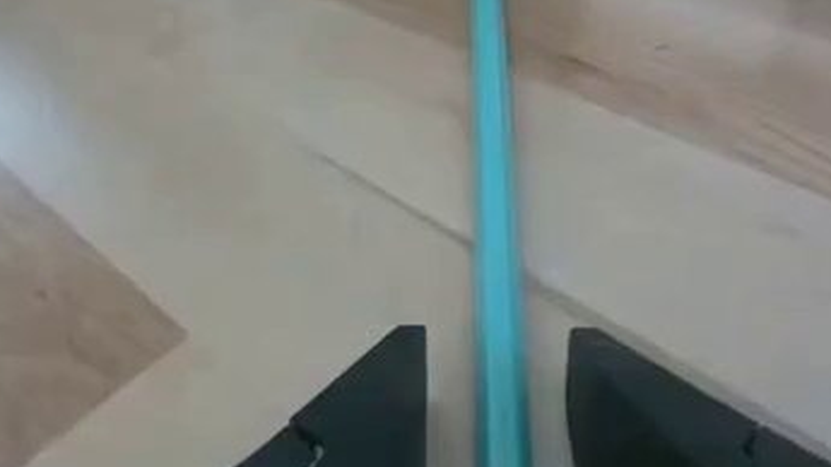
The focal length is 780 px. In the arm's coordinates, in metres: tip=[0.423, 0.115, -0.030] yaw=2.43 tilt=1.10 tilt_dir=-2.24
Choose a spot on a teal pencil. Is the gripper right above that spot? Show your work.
Teal pencil: at (490, 174)
Where the gripper would land: (503, 355)
Offset right in the picture ≈ 0.000 m
Offset up in the picture ≈ 0.026 m
Picture right, in the arm's axes = (cos(yaw), sin(yaw)) = (cos(2.43), sin(2.43)) = (-0.757, 0.653)
Picture up, in the arm's axes = (-sin(yaw), cos(yaw)) = (-0.653, -0.757)
Move = offset right * picture right + offset up * picture up = 0.000 * (-0.757, 0.653) + 0.026 * (-0.653, -0.757) = (-0.017, -0.020) m
Goal = tip + move = (0.423, 0.115) + (-0.017, -0.020) = (0.406, 0.095) m
Length of the move = sqrt((-0.017)^2 + (-0.020)^2) = 0.026 m
Lined up (within 0.02 m)? 0.026 >= 0.02, so no
